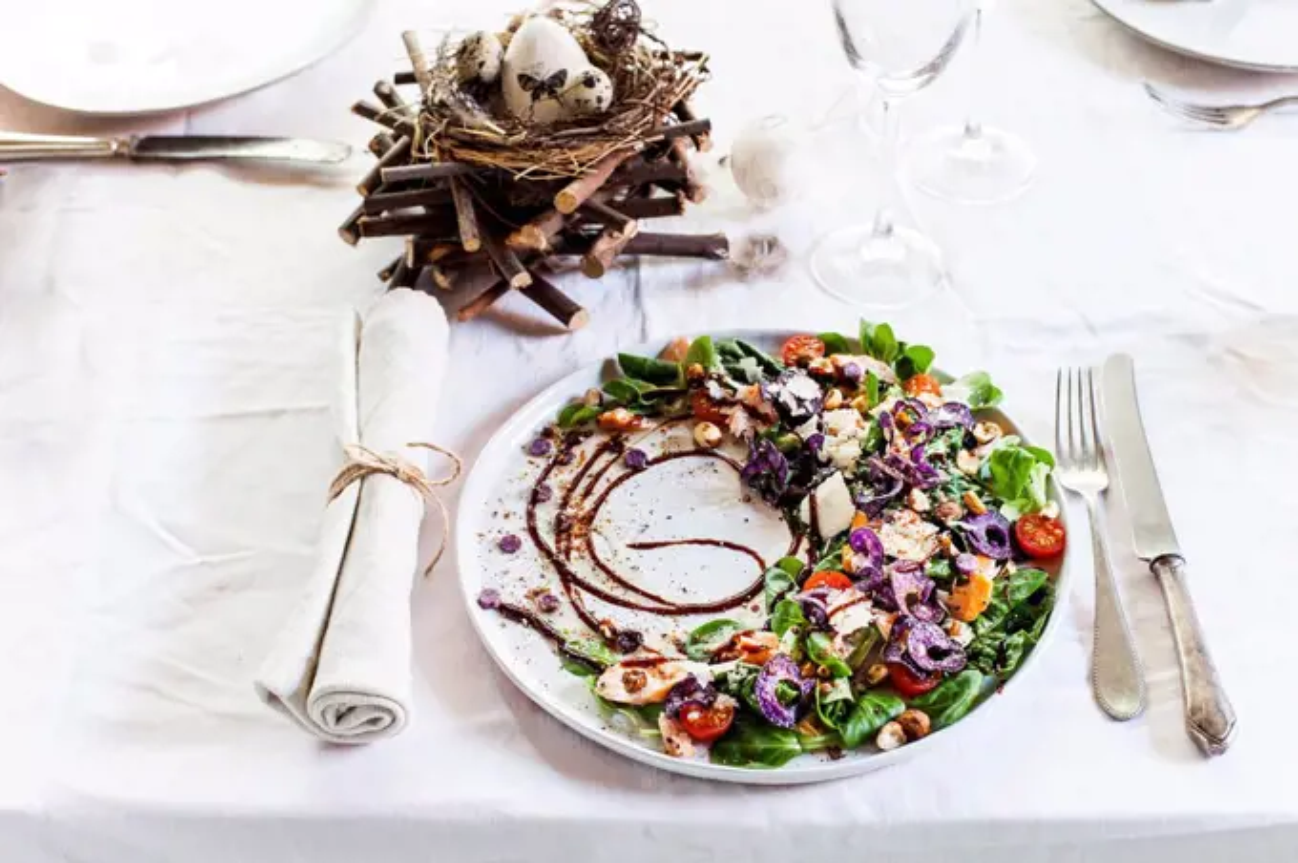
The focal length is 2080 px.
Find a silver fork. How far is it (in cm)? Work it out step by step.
Position in the image: (1090, 487)
Endpoints: (1071, 369), (1125, 716)
Size in the image = sqrt((1125 - 1071)**2 + (716 - 369)**2) = 351 px
Actual size ~ 16.2 cm
Distance from the camera = focal length * actual size / size in the image = 2080 * 16.2 / 351 = 96.0 cm
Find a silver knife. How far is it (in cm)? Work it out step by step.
Position in the image: (1165, 560)
Endpoints: (1108, 361), (1218, 751)
Size in the image = sqrt((1218 - 1108)**2 + (751 - 361)**2) = 405 px
Actual size ~ 18.0 cm
Distance from the camera = focal length * actual size / size in the image = 2080 * 18.0 / 405 = 92.4 cm
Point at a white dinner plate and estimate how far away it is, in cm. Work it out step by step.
Position in the image: (663, 571)
Endpoints: (462, 497), (1024, 703)
Size in the image = sqrt((1024 - 462)**2 + (703 - 497)**2) = 599 px
Actual size ~ 27.5 cm
Distance from the camera = focal length * actual size / size in the image = 2080 * 27.5 / 599 = 95.5 cm
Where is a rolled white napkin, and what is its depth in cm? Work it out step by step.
Position in the image: (367, 539)
Endpoints: (333, 741), (409, 291)
Size in the image = sqrt((409 - 333)**2 + (741 - 291)**2) = 456 px
Actual size ~ 19.6 cm
Distance from the camera = focal length * actual size / size in the image = 2080 * 19.6 / 456 = 89.4 cm
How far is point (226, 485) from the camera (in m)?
0.99
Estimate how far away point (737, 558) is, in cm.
94.2
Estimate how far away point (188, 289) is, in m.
1.10
